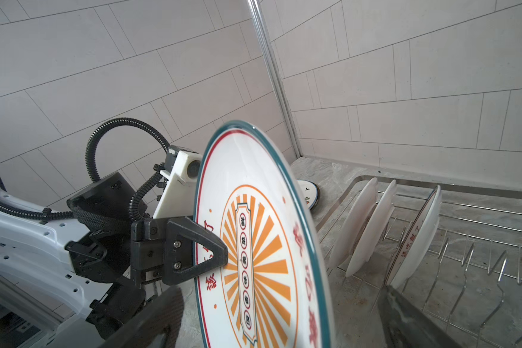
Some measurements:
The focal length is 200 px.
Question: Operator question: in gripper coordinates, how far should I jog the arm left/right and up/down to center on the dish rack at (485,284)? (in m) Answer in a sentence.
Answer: The sideways and vertical offset from the gripper's axis to the dish rack at (485,284) is 0.340 m to the right and 0.190 m down.

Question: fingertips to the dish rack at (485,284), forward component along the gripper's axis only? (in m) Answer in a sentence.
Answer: Depth-wise, along the approach, the dish rack at (485,284) lies in front of the fingers by 0.153 m.

